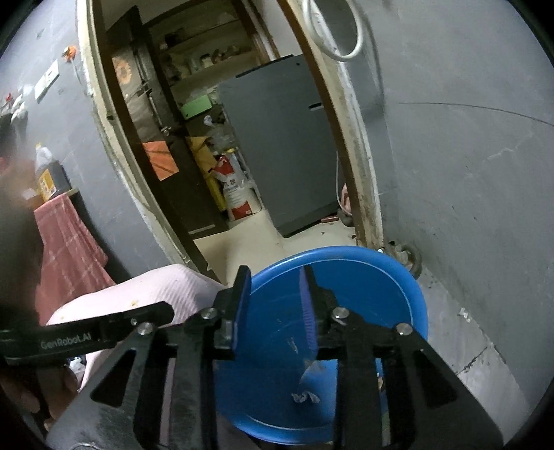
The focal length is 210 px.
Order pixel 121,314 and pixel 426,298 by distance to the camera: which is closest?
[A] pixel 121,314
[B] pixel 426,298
A
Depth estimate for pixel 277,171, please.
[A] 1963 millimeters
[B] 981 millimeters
B
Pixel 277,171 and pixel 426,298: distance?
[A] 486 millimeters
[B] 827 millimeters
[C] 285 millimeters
B
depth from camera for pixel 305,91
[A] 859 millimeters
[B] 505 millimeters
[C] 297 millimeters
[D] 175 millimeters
A
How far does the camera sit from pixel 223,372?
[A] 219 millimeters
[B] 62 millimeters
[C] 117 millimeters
A
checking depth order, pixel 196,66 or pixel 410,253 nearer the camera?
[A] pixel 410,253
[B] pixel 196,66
A
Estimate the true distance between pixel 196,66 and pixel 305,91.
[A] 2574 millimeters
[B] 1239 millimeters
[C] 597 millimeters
B
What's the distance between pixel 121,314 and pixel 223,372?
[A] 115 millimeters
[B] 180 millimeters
B
